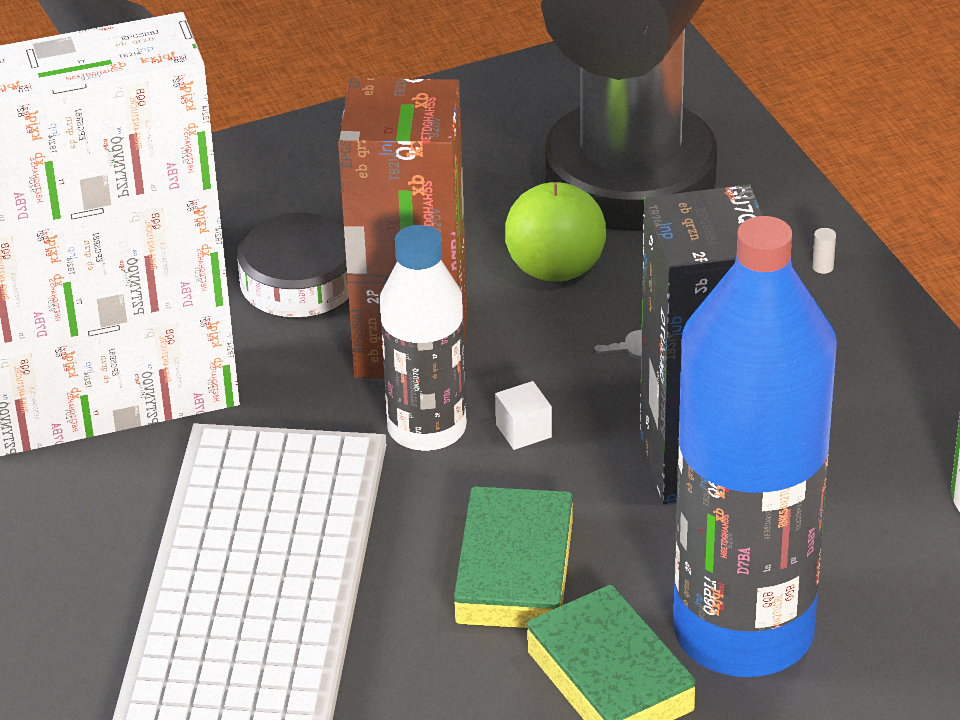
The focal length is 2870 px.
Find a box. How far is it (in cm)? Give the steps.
Position in the image: (397, 191)
Opposite edges: (344, 228), (463, 224)
Span in the image = √((463 − 344)² + (228 − 224)²) = 119 px
True span ≈ 8.0 cm
Depth = focal length × true span / span in the image = 2870 × 8.0 / 119 = 192.9 cm
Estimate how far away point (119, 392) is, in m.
1.92
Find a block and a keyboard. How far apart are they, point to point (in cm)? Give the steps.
Block: pixel (523, 415), depth ≈ 189.9 cm
Keyboard: pixel (255, 577), depth ≈ 180.5 cm
Gap in the image plane ≈ 19.7 cm
Depth gap = 189.9 − 180.5 = 9.4 cm
Straight-line distance = √(gap in the image plane² + depth gap²) = √(19.7² + 9.4²) = 21.8 cm
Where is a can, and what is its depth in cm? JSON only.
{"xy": [294, 265], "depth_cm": 201.2}
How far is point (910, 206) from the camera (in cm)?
321.5
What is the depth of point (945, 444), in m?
1.91
